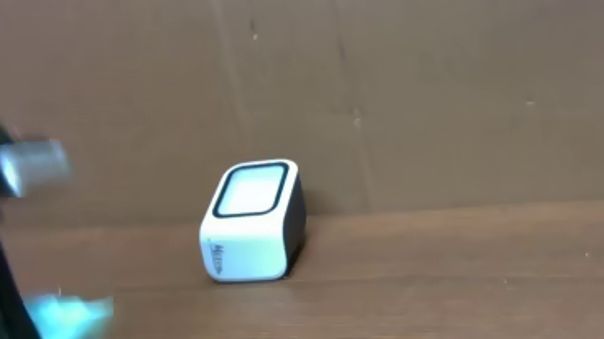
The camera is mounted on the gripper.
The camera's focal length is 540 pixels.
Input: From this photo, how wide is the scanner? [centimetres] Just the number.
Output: 10.6
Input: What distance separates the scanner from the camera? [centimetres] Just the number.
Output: 52.8
